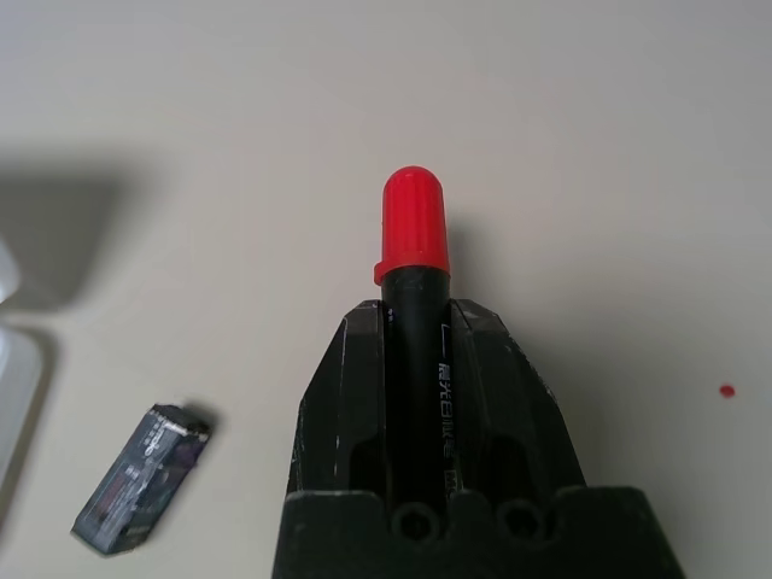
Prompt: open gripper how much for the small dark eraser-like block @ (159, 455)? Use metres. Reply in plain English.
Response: The width of the small dark eraser-like block @ (159, 455) is 0.020 m.

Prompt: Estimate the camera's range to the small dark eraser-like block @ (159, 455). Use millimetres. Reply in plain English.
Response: The small dark eraser-like block @ (159, 455) is at a depth of 139 mm.

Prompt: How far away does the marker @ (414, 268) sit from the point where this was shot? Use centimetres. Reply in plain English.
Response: The camera sees the marker @ (414, 268) at a depth of 11.7 cm.

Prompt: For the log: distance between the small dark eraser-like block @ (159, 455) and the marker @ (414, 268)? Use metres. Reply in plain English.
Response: Going straight from the small dark eraser-like block @ (159, 455) to the marker @ (414, 268) covers 0.093 m.

